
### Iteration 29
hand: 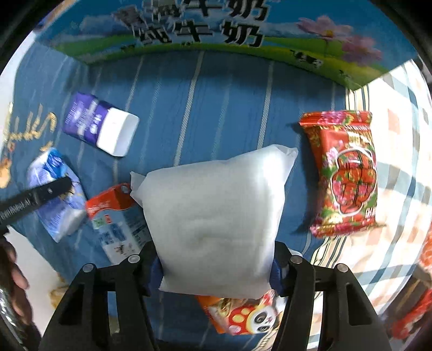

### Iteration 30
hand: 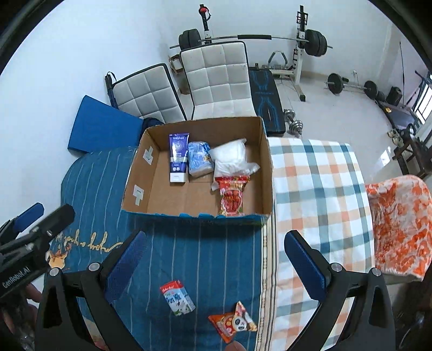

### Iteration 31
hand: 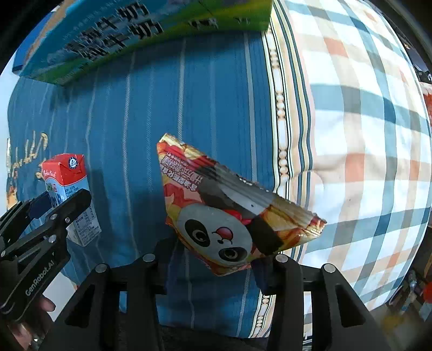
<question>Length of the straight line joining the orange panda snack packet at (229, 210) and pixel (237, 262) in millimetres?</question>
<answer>36 millimeters</answer>
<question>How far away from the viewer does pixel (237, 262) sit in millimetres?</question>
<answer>88 millimeters</answer>
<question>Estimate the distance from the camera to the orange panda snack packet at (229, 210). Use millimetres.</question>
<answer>74 millimeters</answer>
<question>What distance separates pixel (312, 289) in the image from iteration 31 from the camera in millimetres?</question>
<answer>64 millimeters</answer>
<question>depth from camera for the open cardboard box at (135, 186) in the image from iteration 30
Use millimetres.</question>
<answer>458 millimeters</answer>
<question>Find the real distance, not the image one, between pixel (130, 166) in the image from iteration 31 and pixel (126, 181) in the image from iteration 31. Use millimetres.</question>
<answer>17 millimeters</answer>
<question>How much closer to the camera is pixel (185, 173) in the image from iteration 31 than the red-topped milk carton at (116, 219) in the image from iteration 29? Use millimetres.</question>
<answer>48 millimeters</answer>
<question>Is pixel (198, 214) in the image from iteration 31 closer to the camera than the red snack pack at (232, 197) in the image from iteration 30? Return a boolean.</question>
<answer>true</answer>
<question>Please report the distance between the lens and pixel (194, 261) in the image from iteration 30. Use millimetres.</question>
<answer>413 millimeters</answer>
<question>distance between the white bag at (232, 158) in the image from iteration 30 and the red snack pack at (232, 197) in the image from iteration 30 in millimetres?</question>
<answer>112 millimeters</answer>
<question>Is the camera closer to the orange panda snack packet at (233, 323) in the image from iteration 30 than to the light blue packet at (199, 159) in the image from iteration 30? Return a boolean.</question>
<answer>true</answer>
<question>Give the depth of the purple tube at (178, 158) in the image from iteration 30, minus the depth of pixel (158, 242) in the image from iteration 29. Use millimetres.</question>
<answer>430 millimeters</answer>
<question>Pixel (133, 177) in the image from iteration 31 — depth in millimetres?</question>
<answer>150 millimeters</answer>
